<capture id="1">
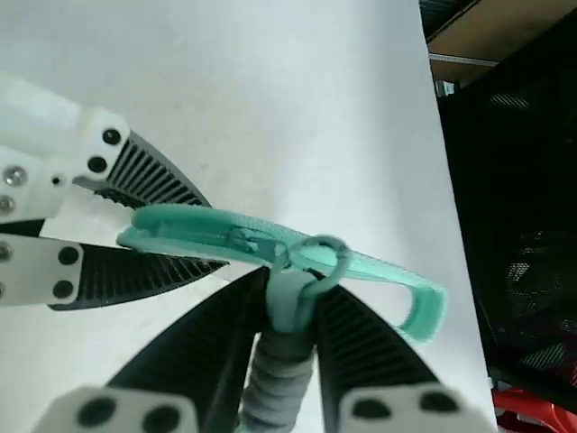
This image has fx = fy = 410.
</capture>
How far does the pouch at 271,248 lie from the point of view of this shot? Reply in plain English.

The pouch at 271,248 sits about 13.9 centimetres away.

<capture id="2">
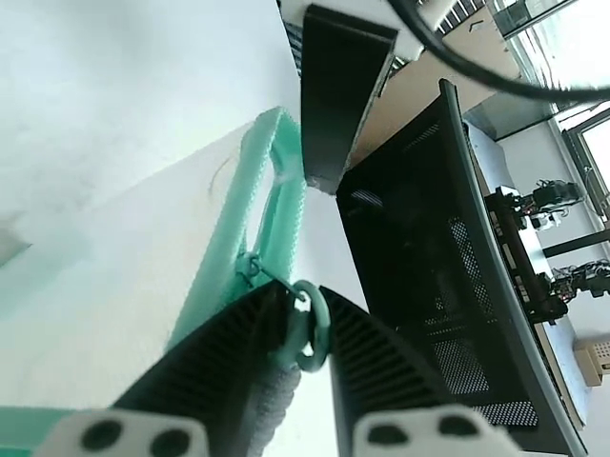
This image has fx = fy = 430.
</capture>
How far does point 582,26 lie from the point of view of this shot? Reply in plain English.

It's roughly 208.1 centimetres from the lens.

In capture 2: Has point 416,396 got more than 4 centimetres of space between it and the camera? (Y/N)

Y

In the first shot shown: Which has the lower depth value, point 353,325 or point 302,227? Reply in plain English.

Going with point 353,325.

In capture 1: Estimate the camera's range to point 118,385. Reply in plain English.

About 8.1 centimetres from the camera.

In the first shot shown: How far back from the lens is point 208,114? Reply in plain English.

About 35.5 centimetres.

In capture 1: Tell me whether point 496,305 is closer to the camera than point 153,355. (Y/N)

N

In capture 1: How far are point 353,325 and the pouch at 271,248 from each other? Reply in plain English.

Straight line: 4.5 centimetres.

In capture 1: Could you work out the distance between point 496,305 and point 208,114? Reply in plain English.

Roughly 45.0 centimetres in a straight line.

